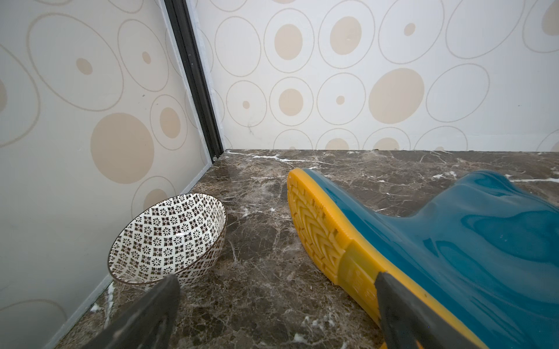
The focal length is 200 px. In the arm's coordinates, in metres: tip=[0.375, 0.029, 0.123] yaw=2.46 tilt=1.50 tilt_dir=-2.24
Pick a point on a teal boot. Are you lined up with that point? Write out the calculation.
Teal boot: at (453, 241)
Where the gripper would land if lowered vertically: below the picture
Offset right in the picture ~ 0.159 m
Offset up in the picture ~ 0.070 m
Picture right, in the arm's axes = (cos(yaw), sin(yaw)) = (cos(2.46), sin(2.46)) = (-0.777, 0.630)
Picture up, in the arm's axes = (-sin(yaw), cos(yaw)) = (-0.630, -0.777)
Move = offset right * picture right + offset up * picture up = 0.159 * (-0.777, 0.630) + 0.070 * (-0.630, -0.777) = (-0.168, 0.046) m
Target = tip + move = (0.375, 0.029) + (-0.168, 0.046) = (0.207, 0.075) m
Length of the move = sqrt((-0.168)**2 + 0.046**2) = 0.174 m
Lined up (within 0.02 m)? 0.174 >= 0.02, so no
